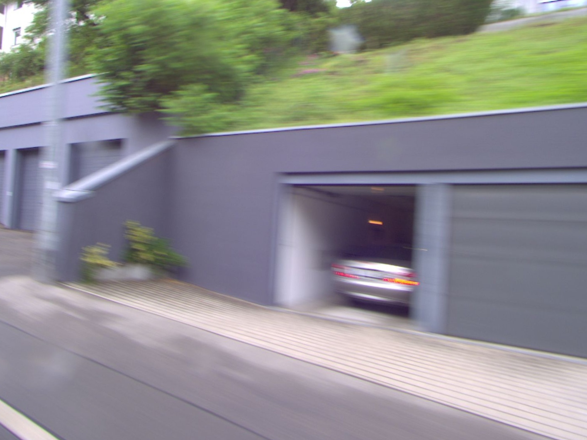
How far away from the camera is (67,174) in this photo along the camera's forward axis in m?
11.7

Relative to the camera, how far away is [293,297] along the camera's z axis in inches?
328

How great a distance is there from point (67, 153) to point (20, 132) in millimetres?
2703

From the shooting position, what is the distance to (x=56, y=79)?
243 inches

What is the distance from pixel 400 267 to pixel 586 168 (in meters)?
3.05

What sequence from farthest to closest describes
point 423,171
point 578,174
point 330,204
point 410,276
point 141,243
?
1. point 330,204
2. point 141,243
3. point 410,276
4. point 423,171
5. point 578,174

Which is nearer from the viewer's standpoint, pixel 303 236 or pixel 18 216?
pixel 303 236

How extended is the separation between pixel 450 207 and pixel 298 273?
135 inches

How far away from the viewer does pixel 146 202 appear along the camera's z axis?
8373mm

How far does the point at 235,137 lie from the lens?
822 centimetres

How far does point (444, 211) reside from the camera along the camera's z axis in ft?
20.9

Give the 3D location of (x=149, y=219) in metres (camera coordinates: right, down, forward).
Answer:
(-2.99, -0.01, 8.49)

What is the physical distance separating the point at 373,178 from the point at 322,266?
323 centimetres

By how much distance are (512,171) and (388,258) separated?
277 centimetres

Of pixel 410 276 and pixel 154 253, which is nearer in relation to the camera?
pixel 410 276

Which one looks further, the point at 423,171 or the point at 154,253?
the point at 154,253

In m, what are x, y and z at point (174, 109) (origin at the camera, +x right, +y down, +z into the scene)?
(-2.43, -2.17, 8.36)

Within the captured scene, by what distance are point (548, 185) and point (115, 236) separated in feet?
23.6

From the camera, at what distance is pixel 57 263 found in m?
6.36

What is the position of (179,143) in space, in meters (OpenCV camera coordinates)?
(-2.52, -1.62, 8.98)

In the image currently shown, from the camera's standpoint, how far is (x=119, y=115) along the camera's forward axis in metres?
10.6

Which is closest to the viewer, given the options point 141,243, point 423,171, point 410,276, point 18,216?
point 423,171

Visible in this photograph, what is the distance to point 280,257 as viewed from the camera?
7.65 m
